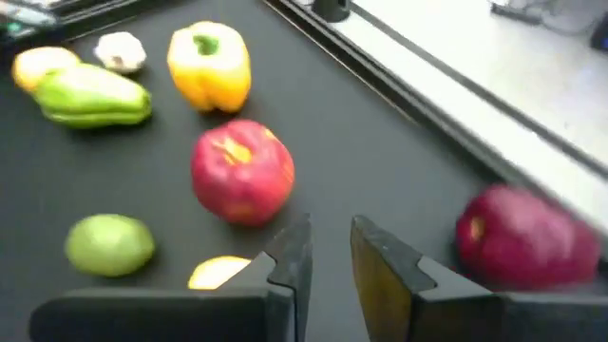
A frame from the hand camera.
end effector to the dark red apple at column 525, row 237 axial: 7.8cm
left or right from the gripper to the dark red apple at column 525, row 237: Right
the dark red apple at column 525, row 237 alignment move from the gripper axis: 13.5cm right, then 5.6cm down
